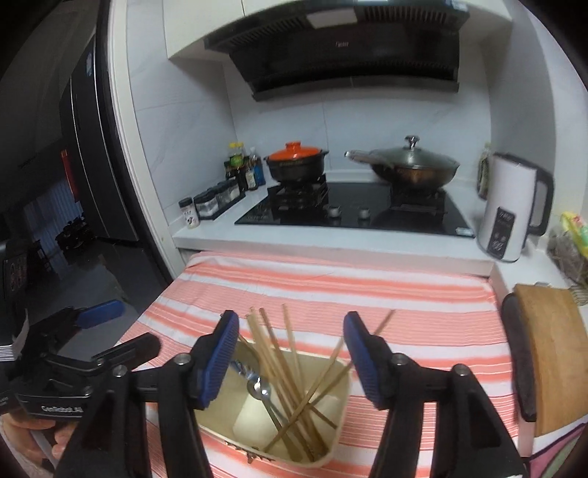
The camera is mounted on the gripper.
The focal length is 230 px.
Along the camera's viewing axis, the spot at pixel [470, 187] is 75 cm out.
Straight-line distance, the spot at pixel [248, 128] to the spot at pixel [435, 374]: 120 cm.
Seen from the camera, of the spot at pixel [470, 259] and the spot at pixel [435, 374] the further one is the spot at pixel [470, 259].
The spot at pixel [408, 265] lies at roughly 48 cm from the camera.
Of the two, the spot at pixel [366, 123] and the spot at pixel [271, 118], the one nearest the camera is the spot at pixel [366, 123].
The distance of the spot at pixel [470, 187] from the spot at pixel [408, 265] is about 70 cm.
